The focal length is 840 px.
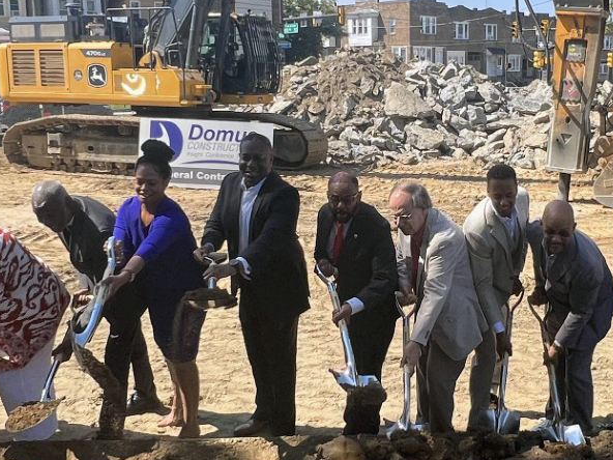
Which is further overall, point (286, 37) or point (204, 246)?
point (286, 37)

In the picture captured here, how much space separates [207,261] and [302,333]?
2534 mm

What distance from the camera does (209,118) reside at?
1419 cm

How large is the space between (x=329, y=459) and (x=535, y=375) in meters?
2.51

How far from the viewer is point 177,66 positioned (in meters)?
14.0

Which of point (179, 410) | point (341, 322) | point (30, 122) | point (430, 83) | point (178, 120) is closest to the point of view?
point (341, 322)

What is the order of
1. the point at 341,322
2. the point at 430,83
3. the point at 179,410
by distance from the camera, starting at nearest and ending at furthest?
the point at 341,322, the point at 179,410, the point at 430,83

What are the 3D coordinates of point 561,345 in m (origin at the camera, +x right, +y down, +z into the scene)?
(1.21, 0.55, 4.09)

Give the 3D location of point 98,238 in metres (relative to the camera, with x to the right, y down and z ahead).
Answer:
(-1.12, 0.05, 4.51)

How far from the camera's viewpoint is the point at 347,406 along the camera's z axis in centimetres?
429

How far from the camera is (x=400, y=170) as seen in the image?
620 inches

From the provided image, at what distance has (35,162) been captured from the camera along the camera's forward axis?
1578 cm

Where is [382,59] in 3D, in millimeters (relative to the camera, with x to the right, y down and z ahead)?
(1768, -4002, 19834)

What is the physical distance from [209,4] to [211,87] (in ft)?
4.46

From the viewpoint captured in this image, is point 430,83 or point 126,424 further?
point 430,83

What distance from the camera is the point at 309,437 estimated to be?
3816 mm

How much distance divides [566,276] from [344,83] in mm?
14976

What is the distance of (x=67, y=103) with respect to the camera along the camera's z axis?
1475 cm

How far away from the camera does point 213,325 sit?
680cm

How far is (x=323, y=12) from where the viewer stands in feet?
170

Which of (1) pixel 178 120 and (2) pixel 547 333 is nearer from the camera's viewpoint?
(2) pixel 547 333

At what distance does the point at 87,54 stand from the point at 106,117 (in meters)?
1.14

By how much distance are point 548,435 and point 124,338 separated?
217 cm
